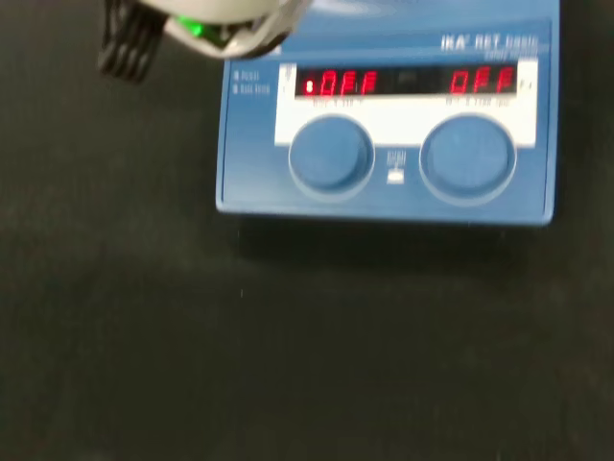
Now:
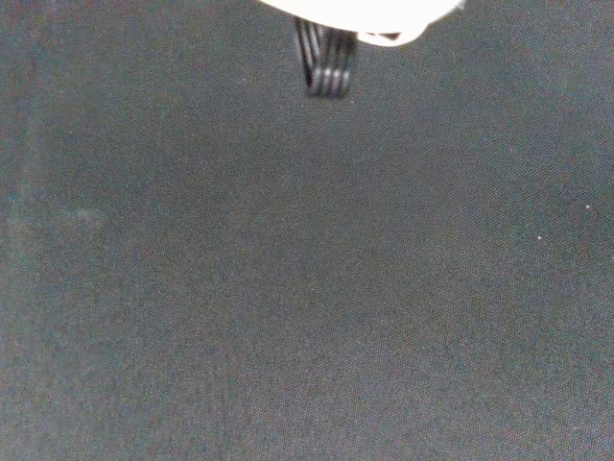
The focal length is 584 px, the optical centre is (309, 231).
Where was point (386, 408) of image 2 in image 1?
out of view
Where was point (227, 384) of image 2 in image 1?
out of view
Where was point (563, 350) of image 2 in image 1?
out of view
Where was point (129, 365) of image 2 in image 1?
out of view
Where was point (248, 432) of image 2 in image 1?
out of view
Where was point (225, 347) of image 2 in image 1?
out of view
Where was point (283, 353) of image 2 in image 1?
out of view
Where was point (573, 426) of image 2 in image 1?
out of view
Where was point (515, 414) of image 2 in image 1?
out of view
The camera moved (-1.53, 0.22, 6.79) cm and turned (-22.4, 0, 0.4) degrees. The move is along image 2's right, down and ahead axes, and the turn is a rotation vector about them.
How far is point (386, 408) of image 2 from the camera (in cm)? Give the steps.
In image 1: out of view, so can't triangulate
Depth by eye ≈ 20.7 cm
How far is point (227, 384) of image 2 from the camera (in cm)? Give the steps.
In image 1: out of view, so can't triangulate
Depth by eye ≈ 21.7 cm
